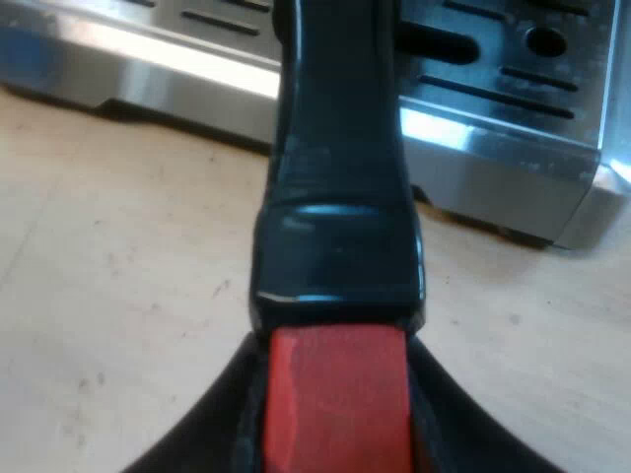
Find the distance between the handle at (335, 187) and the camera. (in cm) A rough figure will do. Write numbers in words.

Ten centimetres.

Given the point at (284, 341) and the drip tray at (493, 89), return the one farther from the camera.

The drip tray at (493, 89).

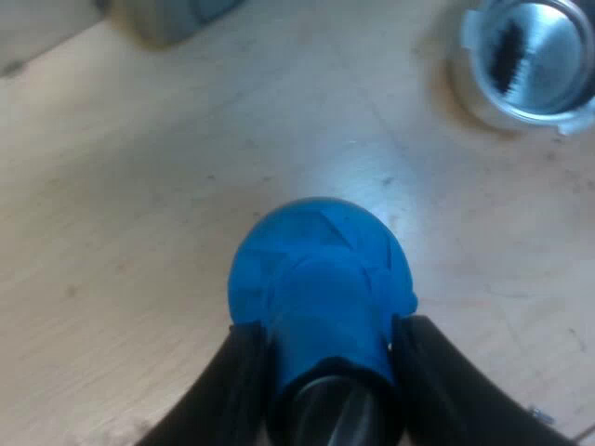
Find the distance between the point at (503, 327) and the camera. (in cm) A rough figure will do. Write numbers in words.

Twenty-five centimetres.

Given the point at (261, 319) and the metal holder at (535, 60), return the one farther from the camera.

The metal holder at (535, 60).

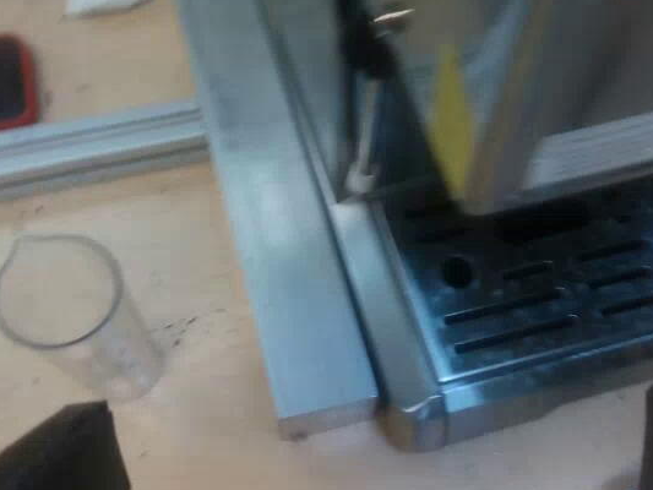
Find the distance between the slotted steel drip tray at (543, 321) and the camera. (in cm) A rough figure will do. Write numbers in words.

Thirty-eight centimetres.

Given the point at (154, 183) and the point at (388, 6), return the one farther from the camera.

The point at (154, 183).

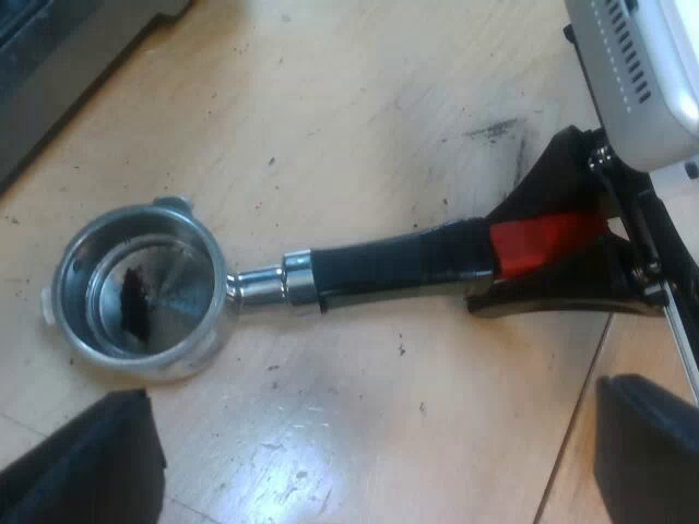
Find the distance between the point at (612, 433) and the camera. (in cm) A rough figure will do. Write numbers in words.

Eleven centimetres.

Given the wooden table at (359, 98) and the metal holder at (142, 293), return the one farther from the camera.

The wooden table.

